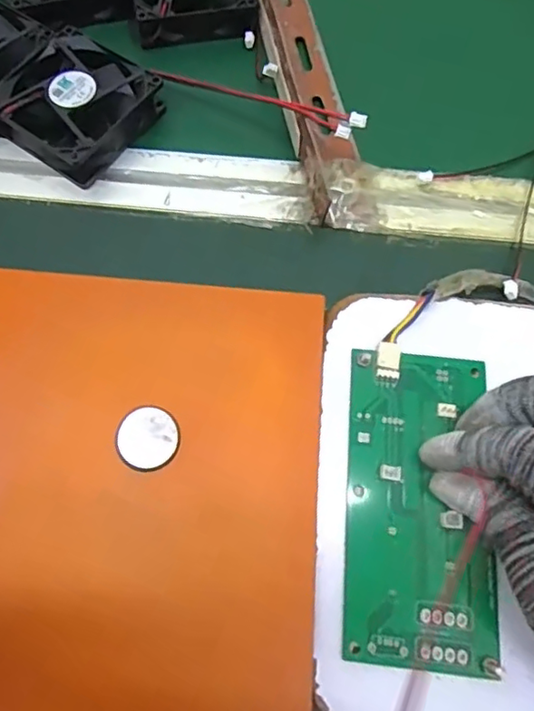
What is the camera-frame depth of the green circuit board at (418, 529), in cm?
26.7
